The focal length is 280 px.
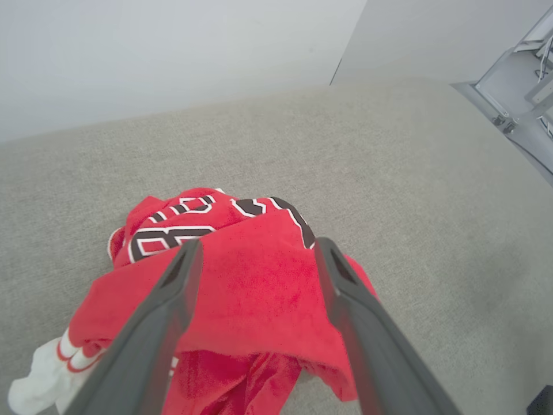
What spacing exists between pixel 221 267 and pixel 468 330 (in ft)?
0.972

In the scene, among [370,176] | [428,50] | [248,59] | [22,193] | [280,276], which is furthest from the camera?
[428,50]

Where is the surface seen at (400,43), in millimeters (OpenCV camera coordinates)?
(336, -443, 760)

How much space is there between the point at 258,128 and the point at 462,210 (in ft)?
0.997

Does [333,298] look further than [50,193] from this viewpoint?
No

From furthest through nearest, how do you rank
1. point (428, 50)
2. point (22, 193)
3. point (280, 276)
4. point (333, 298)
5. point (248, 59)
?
1. point (428, 50)
2. point (248, 59)
3. point (22, 193)
4. point (280, 276)
5. point (333, 298)

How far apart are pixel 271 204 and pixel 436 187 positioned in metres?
0.303

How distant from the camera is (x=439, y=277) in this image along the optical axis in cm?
33.2

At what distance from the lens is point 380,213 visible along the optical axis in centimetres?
34.8

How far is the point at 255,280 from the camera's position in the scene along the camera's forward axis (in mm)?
168

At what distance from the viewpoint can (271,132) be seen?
382 mm

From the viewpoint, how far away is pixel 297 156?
0.365m

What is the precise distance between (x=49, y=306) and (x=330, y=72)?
2.333ft

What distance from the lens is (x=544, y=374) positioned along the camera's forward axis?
1.031 feet

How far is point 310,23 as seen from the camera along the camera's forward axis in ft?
1.804

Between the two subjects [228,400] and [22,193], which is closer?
[228,400]

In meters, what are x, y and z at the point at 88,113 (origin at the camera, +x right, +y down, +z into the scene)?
(-0.319, -0.160, 0.456)

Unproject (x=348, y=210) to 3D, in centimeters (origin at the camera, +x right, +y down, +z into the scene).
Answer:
(8.3, 0.3, 33.7)

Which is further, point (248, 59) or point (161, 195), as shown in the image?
point (248, 59)

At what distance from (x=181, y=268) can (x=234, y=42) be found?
0.521 m

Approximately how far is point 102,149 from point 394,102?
0.471 meters

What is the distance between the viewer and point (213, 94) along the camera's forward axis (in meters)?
0.569

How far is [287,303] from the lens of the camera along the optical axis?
0.169 meters
